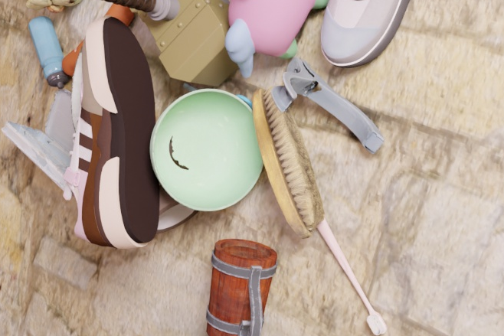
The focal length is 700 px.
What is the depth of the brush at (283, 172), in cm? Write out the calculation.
Opposite edges: (261, 88), (310, 235)
Physical span across the view ~ 18.8 cm
Apparent span = sqrt((310 - 261)**2 + (235 - 88)**2) = 155 px
Depth = focal length * physical span / apparent span = 700 * 18.8 / 155 = 84.9 cm
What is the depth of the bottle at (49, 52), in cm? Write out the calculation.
Opposite edges: (37, 16), (61, 88)
Physical span across the view ~ 12.4 cm
Apparent span = sqrt((61 - 37)**2 + (88 - 16)**2) = 76 px
Depth = focal length * physical span / apparent span = 700 * 12.4 / 76 = 114.2 cm
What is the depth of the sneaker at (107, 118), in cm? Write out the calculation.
Opposite edges: (103, 18), (116, 248)
Physical span across the view ~ 29.3 cm
Apparent span = sqrt((116 - 103)**2 + (248 - 18)**2) = 230 px
Depth = focal length * physical span / apparent span = 700 * 29.3 / 230 = 89.2 cm
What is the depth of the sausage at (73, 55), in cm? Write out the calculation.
Opposite edges: (128, 7), (67, 74)
Physical span across the view ~ 14.1 cm
Apparent span = sqrt((128 - 67)**2 + (74 - 7)**2) = 91 px
Depth = focal length * physical span / apparent span = 700 * 14.1 / 91 = 108.5 cm
